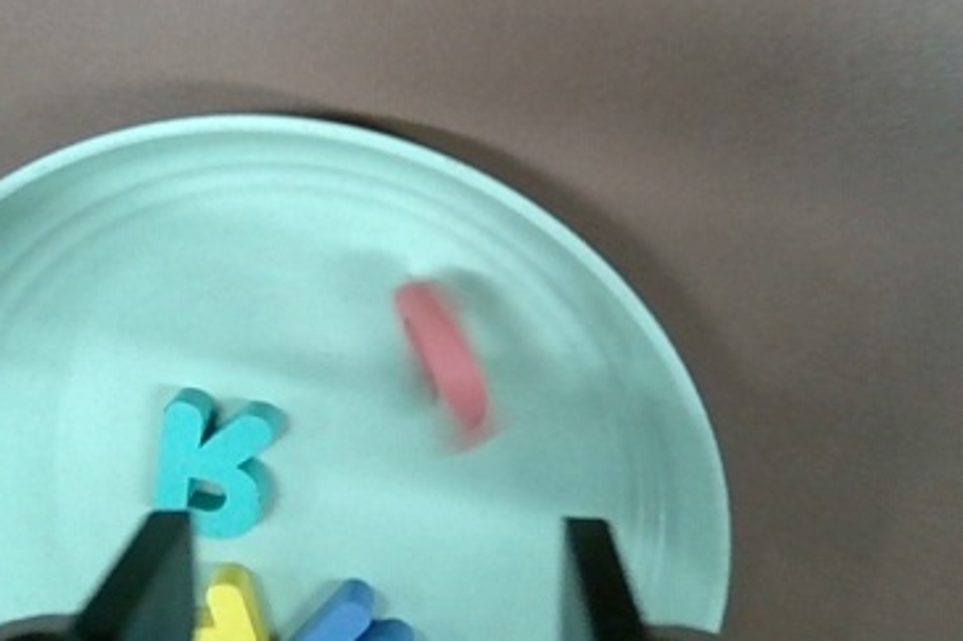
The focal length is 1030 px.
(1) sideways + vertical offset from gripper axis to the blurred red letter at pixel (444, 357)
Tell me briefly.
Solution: You'd move 0.4 inches right and 0.9 inches up.
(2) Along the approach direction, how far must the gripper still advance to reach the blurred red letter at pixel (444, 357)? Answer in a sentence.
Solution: Measured along the approach axis, the fingertips are short of the blurred red letter at pixel (444, 357) by 2.7 inches.
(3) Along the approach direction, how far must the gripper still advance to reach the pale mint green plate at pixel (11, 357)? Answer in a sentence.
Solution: Measured along the approach axis, the fingertips are short of the pale mint green plate at pixel (11, 357) by 2.8 inches.
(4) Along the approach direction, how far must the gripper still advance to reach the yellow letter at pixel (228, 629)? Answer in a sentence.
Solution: Measured along the approach axis, the fingertips are short of the yellow letter at pixel (228, 629) by 3.2 inches.
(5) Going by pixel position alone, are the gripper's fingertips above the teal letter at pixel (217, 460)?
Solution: No.
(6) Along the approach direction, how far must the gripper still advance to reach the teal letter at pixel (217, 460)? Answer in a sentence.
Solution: Measured along the approach axis, the fingertips are short of the teal letter at pixel (217, 460) by 2.9 inches.
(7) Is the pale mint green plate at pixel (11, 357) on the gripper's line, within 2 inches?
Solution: No.
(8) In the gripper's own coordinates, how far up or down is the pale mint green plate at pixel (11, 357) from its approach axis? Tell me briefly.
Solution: Move the gripper 0.9 inches up.
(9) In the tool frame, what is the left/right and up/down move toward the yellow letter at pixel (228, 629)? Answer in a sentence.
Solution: It's 1.6 inches left and 1.9 inches down in the gripper's frame.
